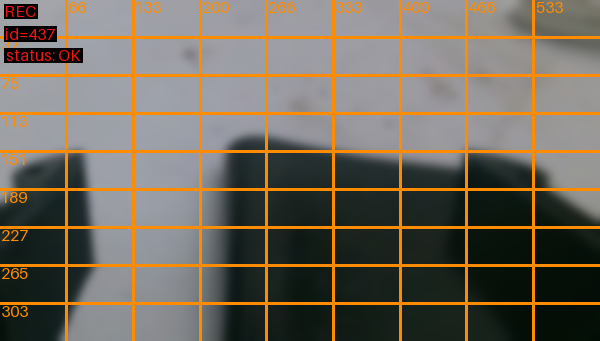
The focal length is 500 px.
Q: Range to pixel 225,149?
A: Roughly 183 mm
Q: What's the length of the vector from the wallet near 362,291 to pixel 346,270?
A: Roughly 8 mm
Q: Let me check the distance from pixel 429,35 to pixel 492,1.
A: Roughly 78 mm
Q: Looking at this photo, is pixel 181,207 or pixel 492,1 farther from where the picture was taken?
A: Pixel 492,1
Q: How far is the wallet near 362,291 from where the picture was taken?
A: Roughly 145 mm
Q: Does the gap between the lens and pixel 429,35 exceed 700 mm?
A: No
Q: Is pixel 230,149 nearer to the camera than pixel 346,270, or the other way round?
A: Pixel 346,270
